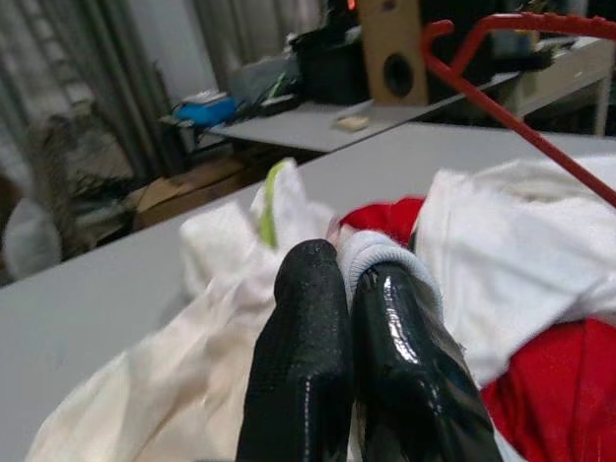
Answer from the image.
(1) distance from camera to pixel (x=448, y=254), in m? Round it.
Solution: 0.33 m
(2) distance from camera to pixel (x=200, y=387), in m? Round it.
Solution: 0.24 m
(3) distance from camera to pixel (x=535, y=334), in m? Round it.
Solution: 0.25 m
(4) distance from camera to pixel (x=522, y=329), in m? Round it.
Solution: 0.26 m
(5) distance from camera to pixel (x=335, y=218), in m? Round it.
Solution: 0.49 m
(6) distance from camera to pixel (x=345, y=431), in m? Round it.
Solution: 0.06 m
